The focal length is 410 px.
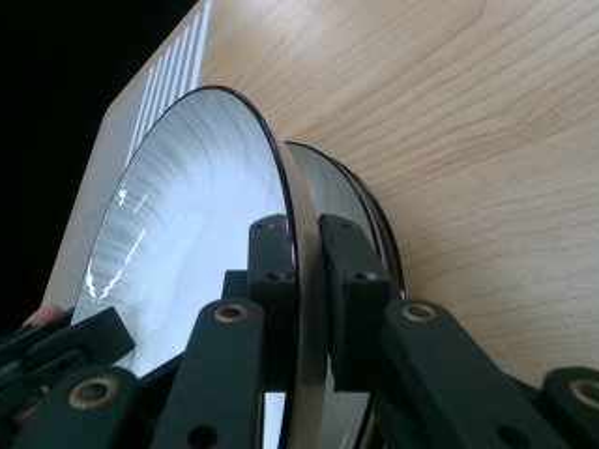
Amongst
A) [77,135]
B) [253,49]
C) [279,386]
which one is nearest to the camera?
[279,386]

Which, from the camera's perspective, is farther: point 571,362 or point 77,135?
point 77,135

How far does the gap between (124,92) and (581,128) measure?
0.661 metres

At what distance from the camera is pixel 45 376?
0.163 metres

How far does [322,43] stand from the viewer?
0.270m

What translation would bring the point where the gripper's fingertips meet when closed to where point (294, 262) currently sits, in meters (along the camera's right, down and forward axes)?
(-0.001, -0.001, -0.030)

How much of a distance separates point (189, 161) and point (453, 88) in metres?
0.124

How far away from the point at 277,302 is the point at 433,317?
0.090ft

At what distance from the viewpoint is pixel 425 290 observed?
0.511 ft

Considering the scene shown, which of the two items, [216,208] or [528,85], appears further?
[216,208]

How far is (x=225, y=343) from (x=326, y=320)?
1.15 inches

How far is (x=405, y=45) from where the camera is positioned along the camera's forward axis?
0.214 meters

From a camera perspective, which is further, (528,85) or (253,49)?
(253,49)

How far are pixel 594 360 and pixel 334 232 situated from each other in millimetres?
82

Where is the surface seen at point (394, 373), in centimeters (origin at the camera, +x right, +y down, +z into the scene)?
(1.6, 2.5, 7.1)

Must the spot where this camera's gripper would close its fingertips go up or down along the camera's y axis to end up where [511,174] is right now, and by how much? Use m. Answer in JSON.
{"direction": "up", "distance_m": 0.026}

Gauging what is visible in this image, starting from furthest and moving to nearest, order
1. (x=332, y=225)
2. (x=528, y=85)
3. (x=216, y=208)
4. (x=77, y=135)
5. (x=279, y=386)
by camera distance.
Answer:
1. (x=77, y=135)
2. (x=216, y=208)
3. (x=528, y=85)
4. (x=332, y=225)
5. (x=279, y=386)

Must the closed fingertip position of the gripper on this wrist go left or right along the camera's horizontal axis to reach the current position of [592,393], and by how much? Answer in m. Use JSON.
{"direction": "right", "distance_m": 0.039}

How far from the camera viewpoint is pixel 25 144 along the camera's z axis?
975 millimetres

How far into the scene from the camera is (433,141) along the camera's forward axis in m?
0.179

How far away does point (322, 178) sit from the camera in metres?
0.183

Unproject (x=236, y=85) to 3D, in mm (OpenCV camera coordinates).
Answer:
(-54, -118, 341)

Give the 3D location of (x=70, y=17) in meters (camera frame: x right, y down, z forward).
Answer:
(-0.565, -0.510, 0.954)

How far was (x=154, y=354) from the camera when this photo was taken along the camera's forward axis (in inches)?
7.71

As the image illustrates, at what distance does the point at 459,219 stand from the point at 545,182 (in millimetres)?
30

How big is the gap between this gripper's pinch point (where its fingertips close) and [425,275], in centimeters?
6.7

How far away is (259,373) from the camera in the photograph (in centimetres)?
5.8
